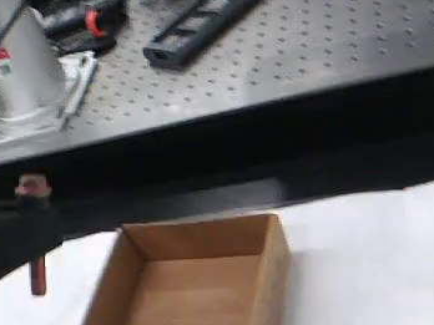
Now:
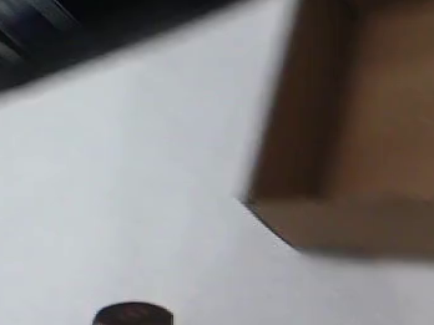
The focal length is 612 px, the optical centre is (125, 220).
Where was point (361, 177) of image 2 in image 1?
out of view
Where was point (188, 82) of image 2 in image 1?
[16, 273]
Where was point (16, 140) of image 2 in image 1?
out of view
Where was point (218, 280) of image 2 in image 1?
out of view
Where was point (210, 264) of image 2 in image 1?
out of view
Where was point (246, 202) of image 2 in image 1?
out of view
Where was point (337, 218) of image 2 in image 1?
out of view
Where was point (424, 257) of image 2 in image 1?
out of view
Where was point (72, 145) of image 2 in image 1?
out of view
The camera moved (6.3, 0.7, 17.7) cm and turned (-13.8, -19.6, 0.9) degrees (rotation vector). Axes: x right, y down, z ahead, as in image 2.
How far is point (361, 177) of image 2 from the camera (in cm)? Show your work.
Match in image 1: out of view, so can't triangulate
Depth: about 35.3 cm
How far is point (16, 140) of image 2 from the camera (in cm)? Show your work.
Match in image 1: out of view, so can't triangulate
Depth: about 66.7 cm
